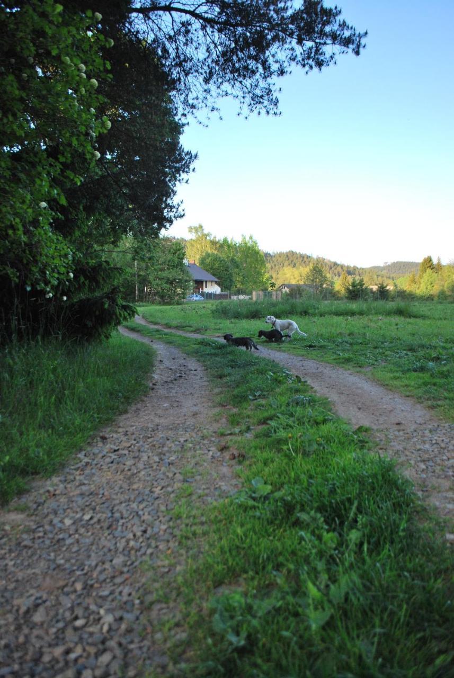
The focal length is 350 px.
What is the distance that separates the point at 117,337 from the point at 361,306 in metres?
14.8

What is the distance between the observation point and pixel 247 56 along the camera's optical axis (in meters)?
6.33

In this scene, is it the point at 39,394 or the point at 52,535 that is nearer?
the point at 52,535

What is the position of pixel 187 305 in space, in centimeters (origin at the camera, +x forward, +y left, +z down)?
(3500, 394, -334)

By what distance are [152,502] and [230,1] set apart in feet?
24.0

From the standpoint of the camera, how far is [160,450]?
12.0ft

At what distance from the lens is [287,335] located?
1222 centimetres

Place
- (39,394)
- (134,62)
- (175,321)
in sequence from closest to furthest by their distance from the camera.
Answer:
(39,394) → (134,62) → (175,321)

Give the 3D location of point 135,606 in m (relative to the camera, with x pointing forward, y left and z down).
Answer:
(1.79, 0.46, 1.35)

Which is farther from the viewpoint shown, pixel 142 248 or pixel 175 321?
pixel 175 321

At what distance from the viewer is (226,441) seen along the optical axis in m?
3.79

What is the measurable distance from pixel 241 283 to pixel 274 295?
47.4 m

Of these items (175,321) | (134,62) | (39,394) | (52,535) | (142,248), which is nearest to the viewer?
(52,535)

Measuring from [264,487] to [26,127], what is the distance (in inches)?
156

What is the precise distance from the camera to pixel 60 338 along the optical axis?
5805 millimetres

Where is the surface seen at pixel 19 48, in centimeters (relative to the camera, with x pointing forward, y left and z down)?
(321, 189, -264)

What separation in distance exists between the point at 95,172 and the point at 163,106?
6.68 ft

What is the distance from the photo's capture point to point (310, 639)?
58.3 inches

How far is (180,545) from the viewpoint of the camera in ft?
7.22

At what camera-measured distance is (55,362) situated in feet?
16.6

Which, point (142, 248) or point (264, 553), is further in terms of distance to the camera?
point (142, 248)

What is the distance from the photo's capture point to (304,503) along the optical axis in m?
2.40

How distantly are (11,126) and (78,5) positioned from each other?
2583 mm
